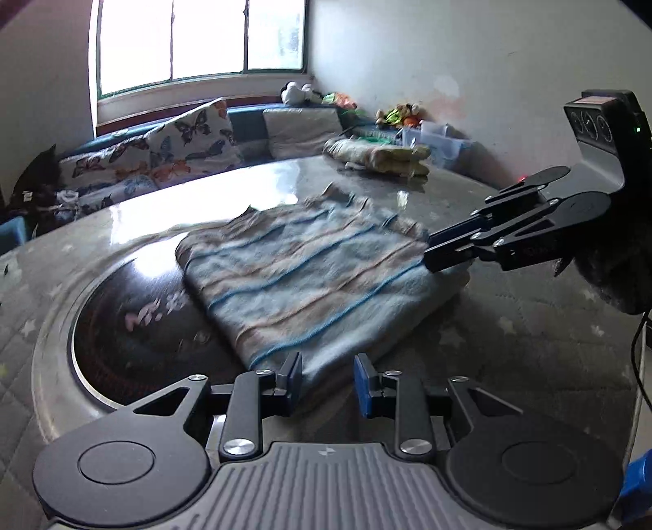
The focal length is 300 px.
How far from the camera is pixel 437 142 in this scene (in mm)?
1535

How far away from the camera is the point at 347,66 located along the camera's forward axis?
206.6cm

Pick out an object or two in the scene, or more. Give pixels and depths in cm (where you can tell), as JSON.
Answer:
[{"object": "dark round inset", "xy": [135, 326], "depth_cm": 21.6}, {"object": "cable", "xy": [635, 340]}, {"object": "glossy quilted table", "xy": [509, 326], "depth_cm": 22.5}]

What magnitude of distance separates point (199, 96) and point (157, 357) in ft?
8.419

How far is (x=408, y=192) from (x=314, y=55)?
2735 mm

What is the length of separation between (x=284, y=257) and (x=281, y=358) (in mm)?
112

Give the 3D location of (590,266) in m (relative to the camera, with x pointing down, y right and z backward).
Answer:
(-0.016, 0.187, -0.157)

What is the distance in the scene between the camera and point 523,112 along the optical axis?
1226 millimetres

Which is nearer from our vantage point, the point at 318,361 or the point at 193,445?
the point at 193,445

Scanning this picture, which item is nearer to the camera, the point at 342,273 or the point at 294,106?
the point at 342,273

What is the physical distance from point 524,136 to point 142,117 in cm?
241.8

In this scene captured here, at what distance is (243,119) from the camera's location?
1712mm

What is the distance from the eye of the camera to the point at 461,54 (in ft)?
4.372

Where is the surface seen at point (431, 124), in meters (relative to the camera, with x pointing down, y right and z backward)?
(-0.975, 0.612, -1.550)

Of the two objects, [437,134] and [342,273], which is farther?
[437,134]

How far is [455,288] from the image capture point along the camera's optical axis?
240mm

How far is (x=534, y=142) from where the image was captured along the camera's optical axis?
1.254 metres

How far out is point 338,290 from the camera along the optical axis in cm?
22.4
